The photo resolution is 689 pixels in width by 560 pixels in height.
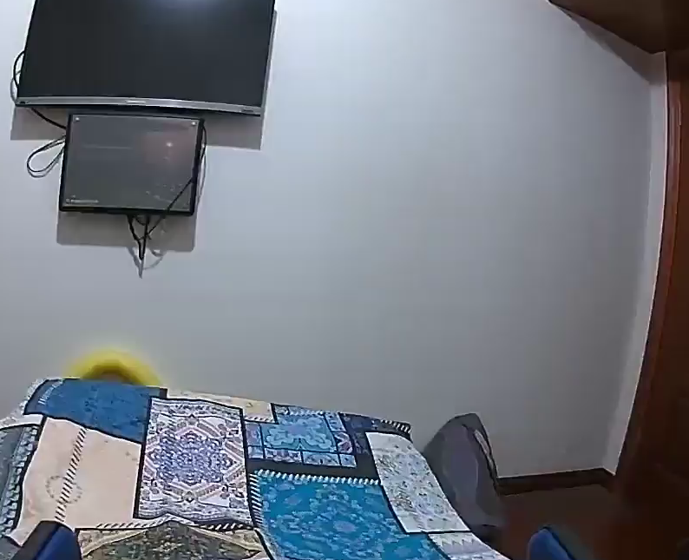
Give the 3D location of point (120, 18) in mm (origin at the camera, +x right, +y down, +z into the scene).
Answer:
(-633, -807, 1353)

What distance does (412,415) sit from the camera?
1849mm

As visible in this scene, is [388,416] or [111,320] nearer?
[111,320]

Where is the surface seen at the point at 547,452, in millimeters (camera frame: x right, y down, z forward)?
(888, 706, 2087)

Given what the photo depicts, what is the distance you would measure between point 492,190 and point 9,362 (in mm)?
1716

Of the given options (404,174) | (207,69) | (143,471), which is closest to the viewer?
(143,471)

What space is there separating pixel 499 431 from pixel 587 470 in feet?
2.030

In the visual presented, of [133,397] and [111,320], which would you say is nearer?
[133,397]

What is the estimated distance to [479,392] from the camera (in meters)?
1.931

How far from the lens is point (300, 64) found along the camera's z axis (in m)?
1.611

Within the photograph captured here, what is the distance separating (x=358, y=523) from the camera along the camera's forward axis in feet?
2.425

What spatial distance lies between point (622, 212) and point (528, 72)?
722 millimetres

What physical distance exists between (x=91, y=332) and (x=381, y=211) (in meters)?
0.988

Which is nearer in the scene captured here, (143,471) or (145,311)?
(143,471)

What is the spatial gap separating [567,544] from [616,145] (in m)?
2.357

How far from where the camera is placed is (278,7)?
61.75 inches

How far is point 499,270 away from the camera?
190.1cm

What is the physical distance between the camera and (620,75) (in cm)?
204.4

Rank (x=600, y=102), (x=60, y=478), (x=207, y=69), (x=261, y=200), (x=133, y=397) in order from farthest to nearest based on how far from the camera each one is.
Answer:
(x=600, y=102), (x=261, y=200), (x=207, y=69), (x=133, y=397), (x=60, y=478)

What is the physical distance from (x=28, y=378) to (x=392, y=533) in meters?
1.264

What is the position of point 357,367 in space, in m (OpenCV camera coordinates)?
(0.046, 0.291, 1.763)

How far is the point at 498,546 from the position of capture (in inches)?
62.68

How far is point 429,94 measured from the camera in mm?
1755
